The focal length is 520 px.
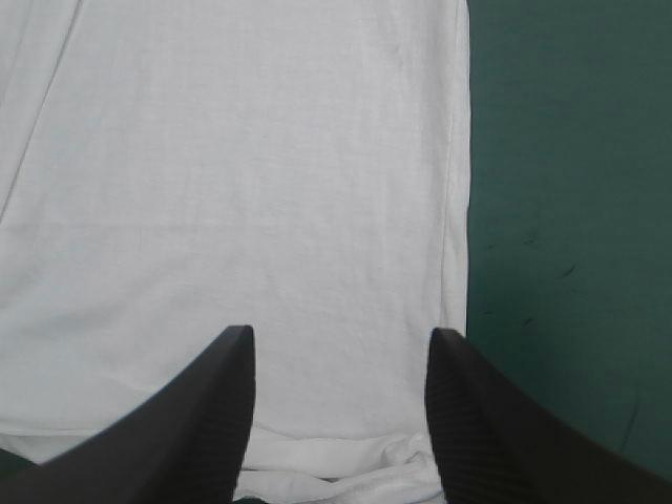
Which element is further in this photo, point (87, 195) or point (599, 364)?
point (87, 195)

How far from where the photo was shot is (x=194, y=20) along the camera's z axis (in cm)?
34.4

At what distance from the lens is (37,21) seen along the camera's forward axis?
15.15 inches

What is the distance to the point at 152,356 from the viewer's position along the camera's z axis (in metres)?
0.318

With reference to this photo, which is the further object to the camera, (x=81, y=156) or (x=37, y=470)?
(x=81, y=156)

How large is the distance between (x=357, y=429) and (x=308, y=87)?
197mm

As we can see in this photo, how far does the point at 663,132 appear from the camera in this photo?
0.258m

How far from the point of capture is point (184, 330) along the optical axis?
1.027 feet

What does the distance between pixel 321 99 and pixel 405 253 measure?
0.343ft

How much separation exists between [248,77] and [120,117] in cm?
9.7

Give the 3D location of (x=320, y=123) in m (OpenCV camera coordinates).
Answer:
(-0.008, -0.061, 0.303)

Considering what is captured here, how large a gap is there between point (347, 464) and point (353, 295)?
0.088 metres

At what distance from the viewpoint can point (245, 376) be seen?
110 millimetres

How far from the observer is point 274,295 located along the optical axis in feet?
0.975

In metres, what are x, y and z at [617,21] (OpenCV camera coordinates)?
(0.146, -0.106, 0.269)

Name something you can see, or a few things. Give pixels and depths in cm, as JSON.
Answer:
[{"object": "T-shirt", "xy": [232, 189], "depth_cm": 31.7}]

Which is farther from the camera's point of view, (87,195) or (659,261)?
(87,195)

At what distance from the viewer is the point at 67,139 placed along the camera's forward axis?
36.4cm
